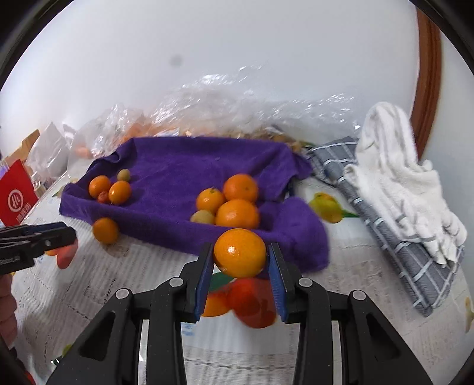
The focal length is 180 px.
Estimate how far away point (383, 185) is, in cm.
18.8
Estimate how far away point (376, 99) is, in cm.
31.2
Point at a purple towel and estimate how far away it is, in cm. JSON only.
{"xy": [170, 170], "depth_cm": 28.7}
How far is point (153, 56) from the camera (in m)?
0.303
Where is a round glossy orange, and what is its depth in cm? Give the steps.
Pixel: (239, 250)
Edge pixels: (214, 253), (265, 253)
Apparent size = 265 − 214 = 51 px
Real size ≈ 3.2 cm
Depth = focal length × real size ÷ apparent size = 180 × 3.2 ÷ 51 = 11.3 cm
